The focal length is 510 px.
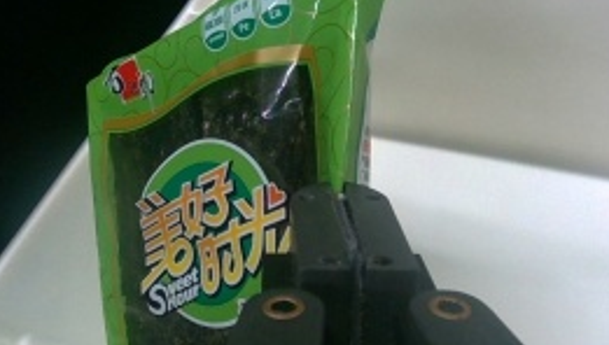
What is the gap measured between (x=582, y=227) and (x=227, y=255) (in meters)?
0.122

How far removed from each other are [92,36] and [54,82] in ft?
0.351

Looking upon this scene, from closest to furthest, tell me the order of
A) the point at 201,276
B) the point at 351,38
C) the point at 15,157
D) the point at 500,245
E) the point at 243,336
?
the point at 243,336, the point at 351,38, the point at 201,276, the point at 500,245, the point at 15,157

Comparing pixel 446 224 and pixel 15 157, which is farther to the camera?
pixel 15 157

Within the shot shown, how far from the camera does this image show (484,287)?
0.580 ft

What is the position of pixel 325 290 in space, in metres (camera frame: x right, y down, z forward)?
(0.003, 0.018, 0.078)

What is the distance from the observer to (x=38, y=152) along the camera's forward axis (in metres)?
0.886

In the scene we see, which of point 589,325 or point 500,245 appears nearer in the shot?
point 589,325

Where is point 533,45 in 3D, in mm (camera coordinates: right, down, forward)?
(69, -38, 157)

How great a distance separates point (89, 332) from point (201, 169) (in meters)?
0.117

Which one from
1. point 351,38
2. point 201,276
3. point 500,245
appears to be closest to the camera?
point 351,38

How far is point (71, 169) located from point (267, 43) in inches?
4.62

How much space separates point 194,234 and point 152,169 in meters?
0.029

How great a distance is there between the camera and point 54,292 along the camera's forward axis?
0.656ft

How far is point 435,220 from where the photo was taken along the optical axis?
0.657 ft

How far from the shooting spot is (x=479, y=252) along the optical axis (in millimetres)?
184

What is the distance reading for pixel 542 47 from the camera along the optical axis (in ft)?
0.512

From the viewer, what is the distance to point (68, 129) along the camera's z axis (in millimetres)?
911

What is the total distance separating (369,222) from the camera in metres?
0.093

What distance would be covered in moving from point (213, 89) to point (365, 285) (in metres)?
0.081

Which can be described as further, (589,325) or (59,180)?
(59,180)

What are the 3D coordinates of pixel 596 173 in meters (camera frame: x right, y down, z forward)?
(0.102, 0.001, 0.180)

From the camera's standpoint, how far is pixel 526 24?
6.01 inches
